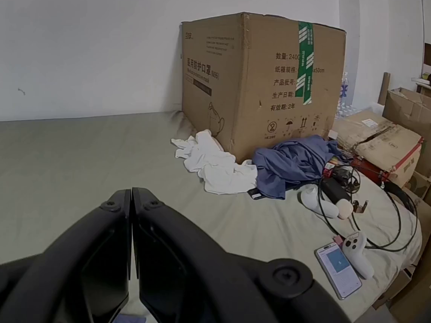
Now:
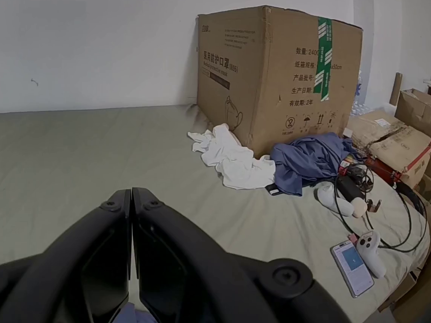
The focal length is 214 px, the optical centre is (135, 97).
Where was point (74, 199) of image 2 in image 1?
[58, 206]
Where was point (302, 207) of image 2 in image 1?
[285, 210]
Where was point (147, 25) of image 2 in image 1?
[131, 34]
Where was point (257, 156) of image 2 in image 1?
[238, 161]
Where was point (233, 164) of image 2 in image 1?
[214, 170]
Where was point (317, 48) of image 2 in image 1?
[297, 52]
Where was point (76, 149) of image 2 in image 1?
[61, 157]
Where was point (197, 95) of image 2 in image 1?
[182, 102]
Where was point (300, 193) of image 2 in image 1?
[283, 197]
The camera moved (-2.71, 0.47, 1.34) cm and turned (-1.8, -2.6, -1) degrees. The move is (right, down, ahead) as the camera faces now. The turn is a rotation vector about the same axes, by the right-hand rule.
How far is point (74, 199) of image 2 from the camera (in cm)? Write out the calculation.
Match in image 1: (58, 206)
Lens distortion: too large to triangulate
Depth ≈ 50.7 cm
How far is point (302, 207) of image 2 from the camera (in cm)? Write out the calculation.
Match in image 1: (285, 210)
Lens distortion: too large to triangulate
Depth ≈ 39.4 cm
